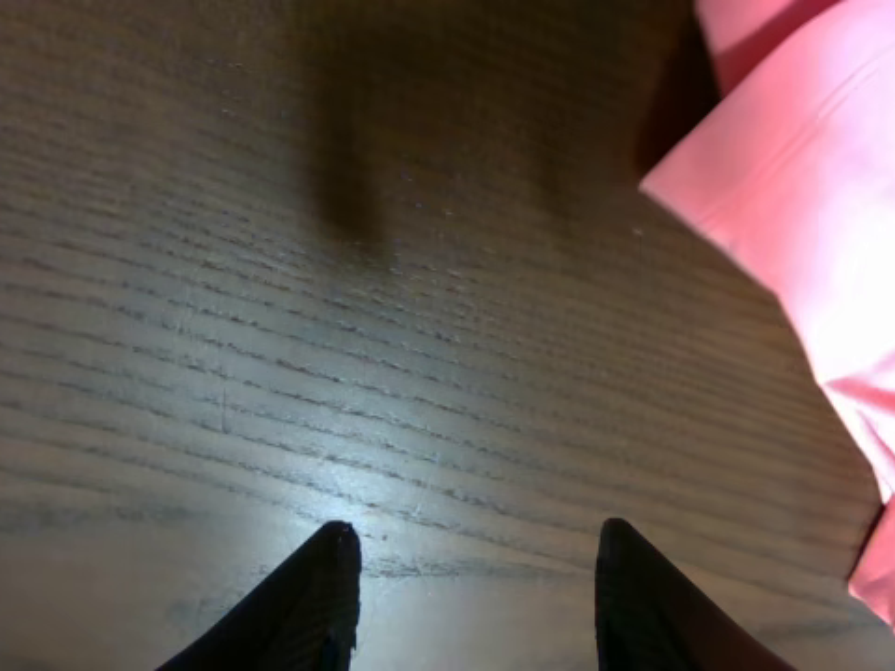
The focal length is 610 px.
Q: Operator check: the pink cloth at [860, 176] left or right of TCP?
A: Right, as far as I can tell.
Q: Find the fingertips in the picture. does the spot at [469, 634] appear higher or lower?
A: In the picture, the spot at [469, 634] appears lower than the fingertips.
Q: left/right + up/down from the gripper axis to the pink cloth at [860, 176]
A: You'd move 9.6 cm to the right and 4.3 cm up.
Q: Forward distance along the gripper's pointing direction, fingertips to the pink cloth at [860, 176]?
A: 7.7 cm or so.
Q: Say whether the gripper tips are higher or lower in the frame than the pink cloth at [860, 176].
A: The gripper tips are lower in the frame.
